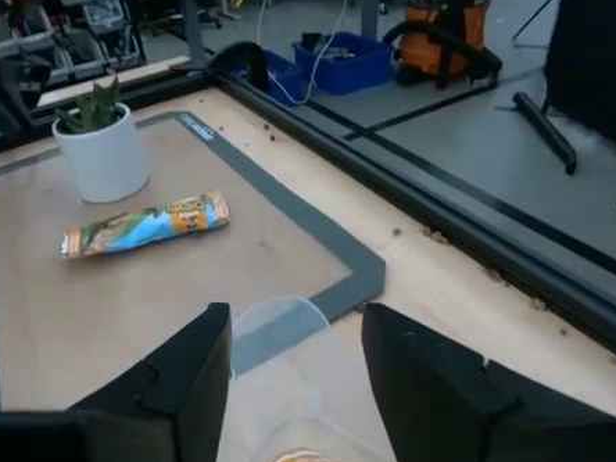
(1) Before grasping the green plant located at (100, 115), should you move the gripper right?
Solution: No.
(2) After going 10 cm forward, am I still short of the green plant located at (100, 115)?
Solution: Yes.
